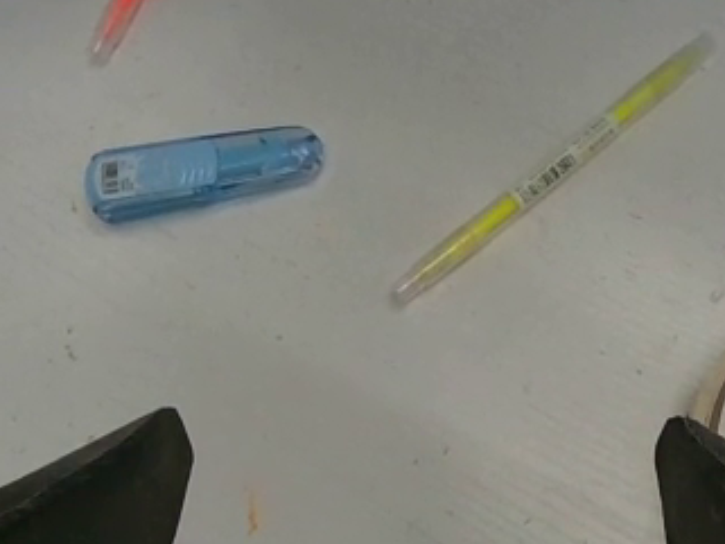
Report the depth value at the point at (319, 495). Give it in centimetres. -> 28.7 centimetres
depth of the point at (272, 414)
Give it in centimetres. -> 30.0 centimetres
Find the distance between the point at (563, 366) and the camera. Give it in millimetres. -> 291 millimetres
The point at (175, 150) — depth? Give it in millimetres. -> 332 millimetres
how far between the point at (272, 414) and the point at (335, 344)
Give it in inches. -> 1.3 inches
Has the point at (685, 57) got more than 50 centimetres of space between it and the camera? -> no
